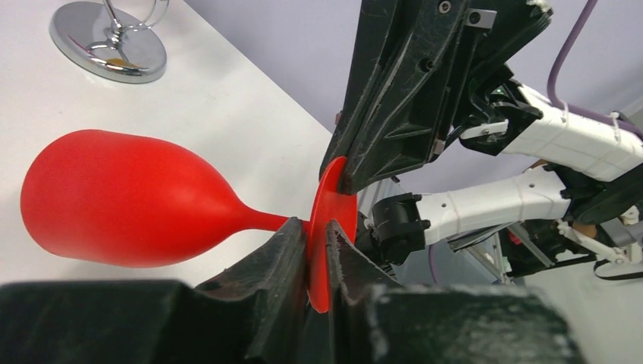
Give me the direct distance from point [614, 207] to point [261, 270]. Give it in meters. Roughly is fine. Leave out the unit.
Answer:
0.51
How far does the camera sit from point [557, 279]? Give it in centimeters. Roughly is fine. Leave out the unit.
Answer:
249
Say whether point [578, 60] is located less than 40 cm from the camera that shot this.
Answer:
No
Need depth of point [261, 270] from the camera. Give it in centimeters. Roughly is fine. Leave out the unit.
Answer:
9
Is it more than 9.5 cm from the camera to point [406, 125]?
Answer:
Yes
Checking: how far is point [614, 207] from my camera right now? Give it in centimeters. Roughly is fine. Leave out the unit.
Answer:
41
